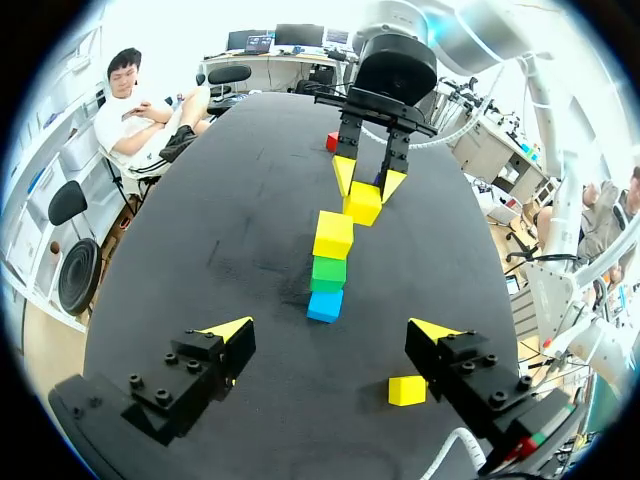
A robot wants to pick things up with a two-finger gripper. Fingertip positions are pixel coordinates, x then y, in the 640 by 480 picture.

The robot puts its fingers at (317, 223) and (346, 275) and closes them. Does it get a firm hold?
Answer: Yes

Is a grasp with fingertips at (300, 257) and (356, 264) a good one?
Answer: Yes

